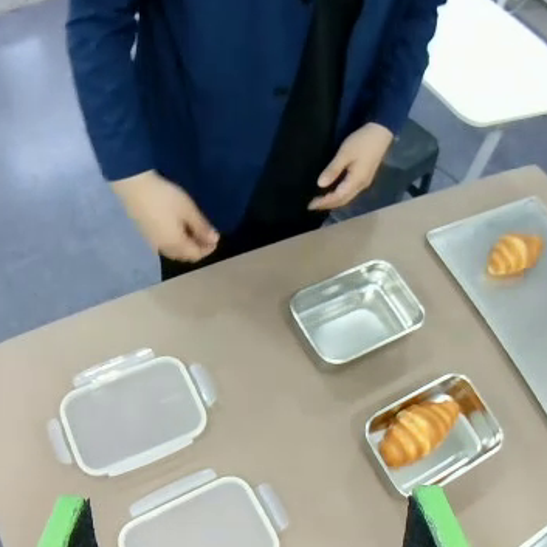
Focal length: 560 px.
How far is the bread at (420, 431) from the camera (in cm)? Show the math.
Real span: about 6.6 cm
Opposite edges: (409, 408), (430, 451)
Span in pixels = sqrt((430 - 409)^2 + (451 - 408)^2) = 48 px
Distance = focal length * real span / span in pixels = 560 * 6.6 / 48 = 77.0 cm
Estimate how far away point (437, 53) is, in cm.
124.1
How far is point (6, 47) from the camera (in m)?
2.525
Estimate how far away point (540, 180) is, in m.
1.054
